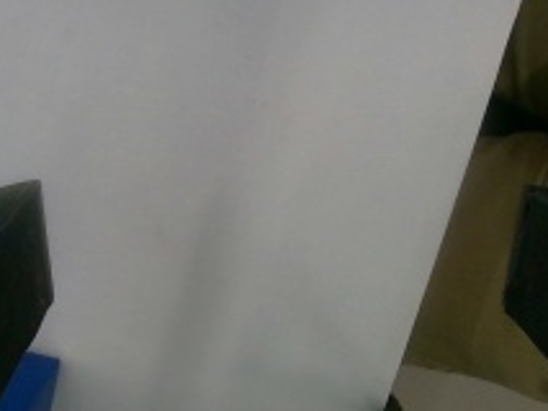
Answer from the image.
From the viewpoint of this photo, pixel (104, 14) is 8.5 inches away.
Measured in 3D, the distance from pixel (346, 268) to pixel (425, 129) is 2.7 inches.
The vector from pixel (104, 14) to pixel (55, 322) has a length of 5.1 inches.
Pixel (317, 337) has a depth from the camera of 9.7 inches.
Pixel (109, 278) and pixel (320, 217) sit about 3.6 inches from each other.
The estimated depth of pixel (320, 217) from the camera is 9.5 inches.
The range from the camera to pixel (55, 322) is 9.1 inches.
